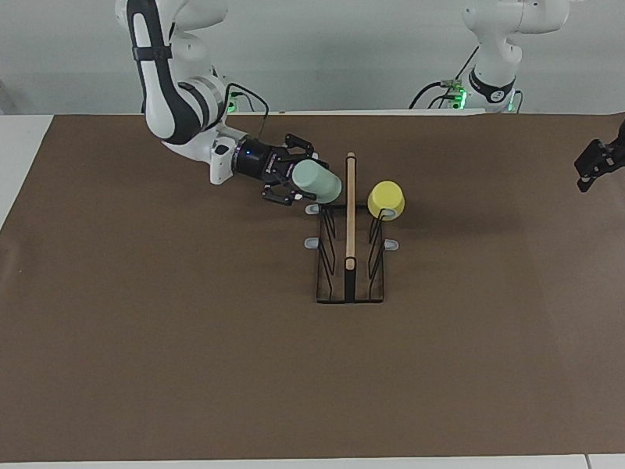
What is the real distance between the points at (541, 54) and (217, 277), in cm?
154.2
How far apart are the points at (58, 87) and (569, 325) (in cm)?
197.7
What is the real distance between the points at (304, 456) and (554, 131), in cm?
95.5
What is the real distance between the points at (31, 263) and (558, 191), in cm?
114.9
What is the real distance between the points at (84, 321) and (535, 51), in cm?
175.4
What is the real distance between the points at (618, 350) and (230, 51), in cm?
156.3
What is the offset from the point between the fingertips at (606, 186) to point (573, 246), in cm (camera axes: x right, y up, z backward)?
5.3, -11.8, -23.1
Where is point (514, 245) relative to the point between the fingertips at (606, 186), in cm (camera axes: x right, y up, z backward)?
-7.1, -11.5, -23.3
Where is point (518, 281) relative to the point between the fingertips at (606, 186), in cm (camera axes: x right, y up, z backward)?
-8.0, -18.6, -18.4
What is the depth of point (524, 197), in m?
1.100
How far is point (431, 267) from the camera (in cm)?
99.4
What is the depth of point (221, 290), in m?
0.954
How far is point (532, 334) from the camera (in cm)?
91.0
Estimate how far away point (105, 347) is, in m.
0.884
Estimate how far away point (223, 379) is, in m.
0.855
